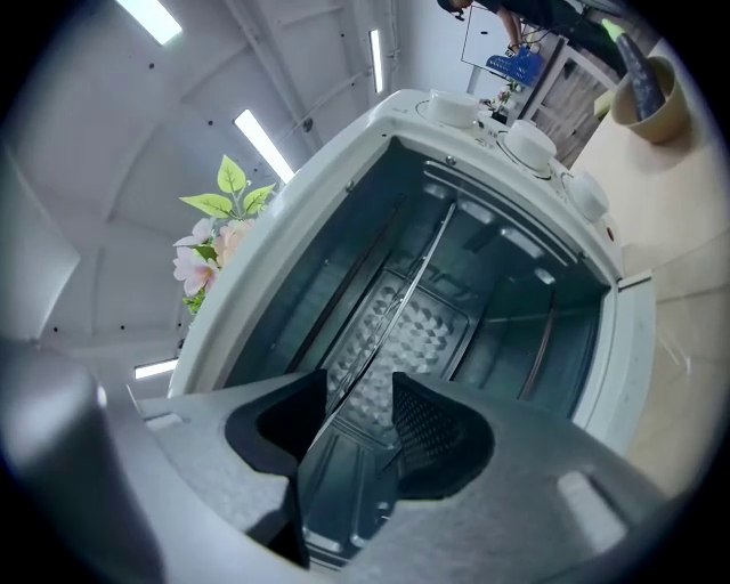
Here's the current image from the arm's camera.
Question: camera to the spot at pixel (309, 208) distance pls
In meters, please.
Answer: 0.08 m.

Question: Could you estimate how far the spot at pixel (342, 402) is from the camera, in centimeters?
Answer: 28 cm.

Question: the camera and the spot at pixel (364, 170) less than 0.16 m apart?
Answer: Yes.

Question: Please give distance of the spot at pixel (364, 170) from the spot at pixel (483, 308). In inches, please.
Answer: 11 in.

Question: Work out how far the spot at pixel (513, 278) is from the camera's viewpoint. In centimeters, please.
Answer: 15 cm.

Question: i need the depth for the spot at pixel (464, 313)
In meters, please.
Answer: 0.30 m.

